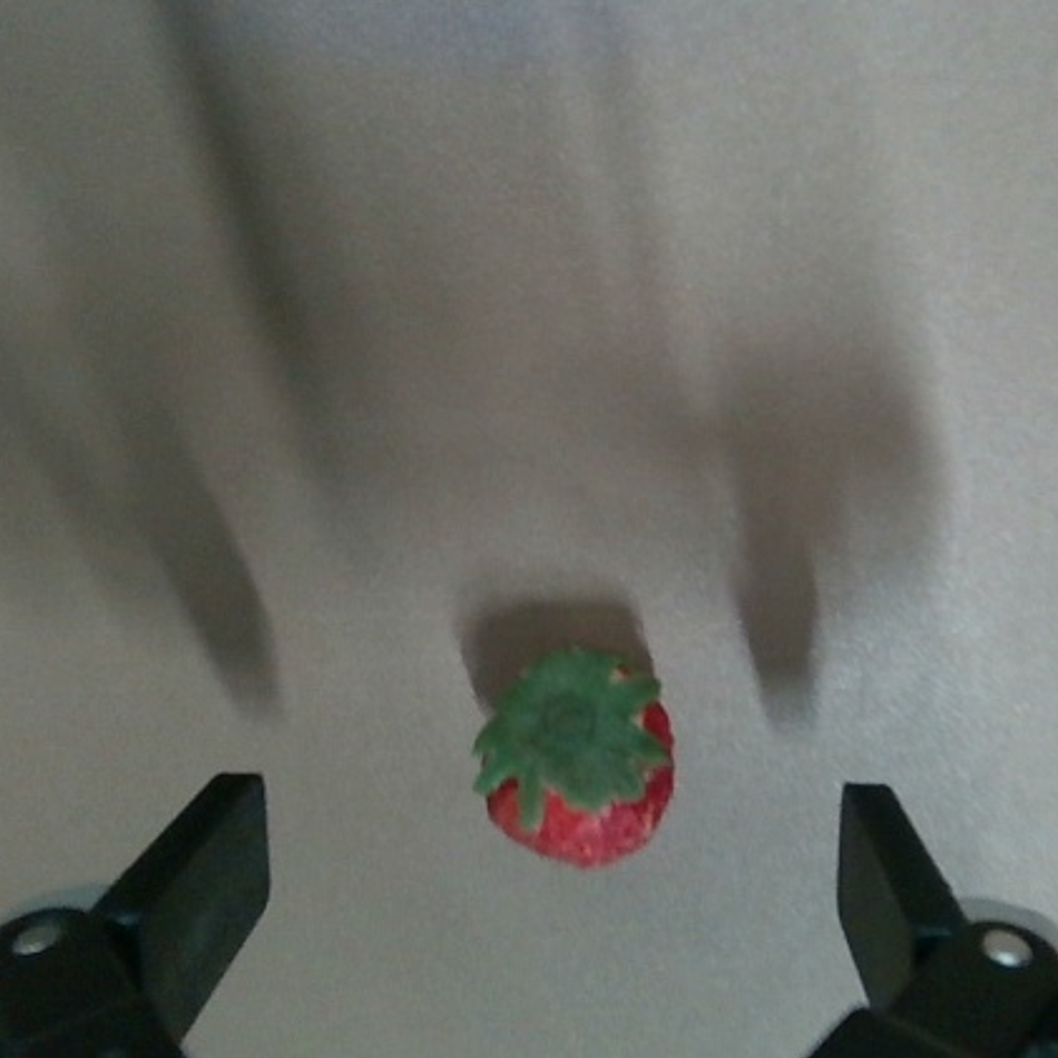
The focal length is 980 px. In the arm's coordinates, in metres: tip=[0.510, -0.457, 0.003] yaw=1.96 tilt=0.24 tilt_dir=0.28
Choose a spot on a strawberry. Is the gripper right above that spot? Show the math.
Strawberry: pixel (576, 755)
Spot straight below the gripper: (554, 836)
Error right in the picture ≈ 0.005 m
Error up in the picture ≈ 0.017 m
Picture right, in the arm's axes = (cos(yaw), sin(yaw)) = (cos(1.96), sin(1.96)) = (-0.379, 0.925)
Picture up, in the arm's axes = (-sin(yaw), cos(yaw)) = (-0.925, -0.379)
Move = error right × picture right + error up × picture up = 0.005 × (-0.379, 0.925) + 0.017 × (-0.925, -0.379) = (-0.018, -0.002) m
Goal = tip + move = (0.510, -0.457) + (-0.018, -0.002) = (0.492, -0.459) m
Length of the move = √((-0.018)² + (-0.002)²) = 0.018 m
Lined up (within 0.02 m)? 0.018 < 0.02, so yes
